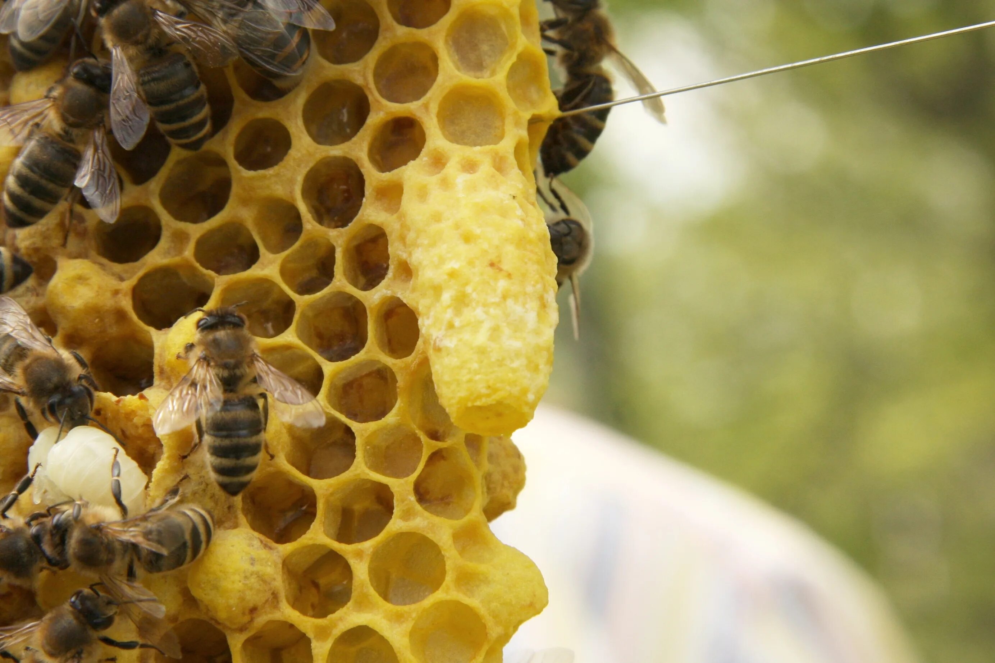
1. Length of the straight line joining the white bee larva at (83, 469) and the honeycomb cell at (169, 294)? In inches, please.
0.7 in.
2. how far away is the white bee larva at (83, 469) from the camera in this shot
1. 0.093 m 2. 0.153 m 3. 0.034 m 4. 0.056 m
1.
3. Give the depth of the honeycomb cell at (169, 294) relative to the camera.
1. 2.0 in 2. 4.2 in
2.
